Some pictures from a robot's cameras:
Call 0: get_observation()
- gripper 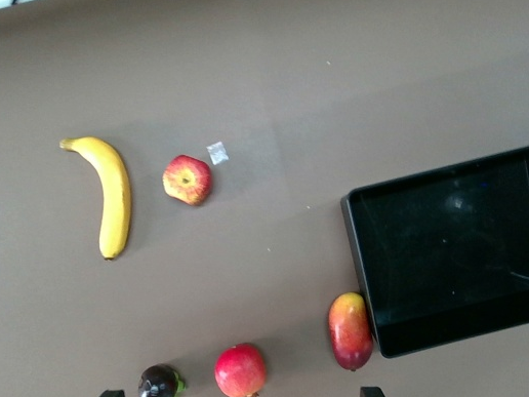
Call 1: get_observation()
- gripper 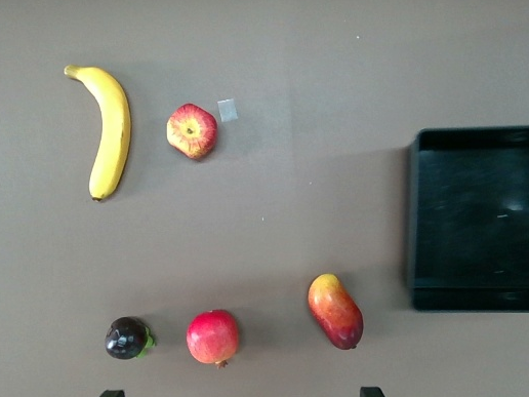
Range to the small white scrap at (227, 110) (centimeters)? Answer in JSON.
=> {"result_cm": 58.1}
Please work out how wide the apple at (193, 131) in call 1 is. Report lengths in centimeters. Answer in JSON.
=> {"result_cm": 6.8}
